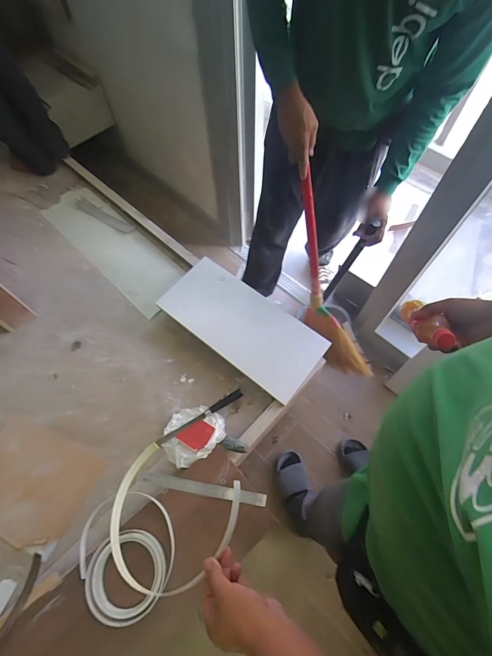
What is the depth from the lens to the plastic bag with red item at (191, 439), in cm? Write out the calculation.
Opposite edges: (187, 408), (187, 468)
Actual size across the line of sight ≈ 17.4 cm
Size in pixels = 468 - 408 = 60 px
Focal length ≈ 320 px
Distance from the camera = focal length · actual size / size in pixels = 320 · 17.4 / 60 = 92.8 cm
